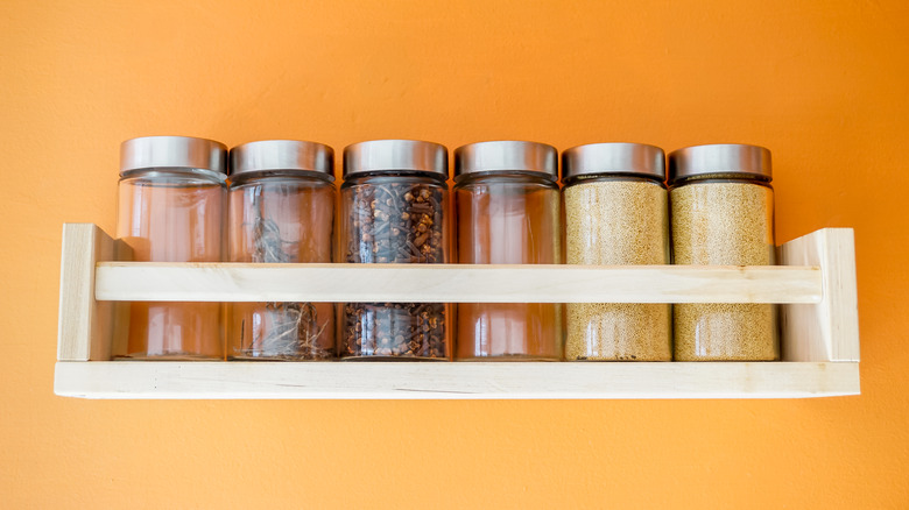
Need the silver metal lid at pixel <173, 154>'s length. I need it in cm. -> 5.3
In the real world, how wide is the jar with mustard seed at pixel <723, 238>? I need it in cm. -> 5.1
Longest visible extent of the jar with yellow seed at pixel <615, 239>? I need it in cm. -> 10.9
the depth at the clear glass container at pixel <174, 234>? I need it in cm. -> 70.3
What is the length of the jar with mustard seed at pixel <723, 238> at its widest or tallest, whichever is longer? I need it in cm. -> 10.9
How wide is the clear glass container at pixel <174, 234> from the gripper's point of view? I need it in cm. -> 5.2
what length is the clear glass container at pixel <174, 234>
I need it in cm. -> 11.2
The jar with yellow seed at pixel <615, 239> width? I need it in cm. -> 5.0
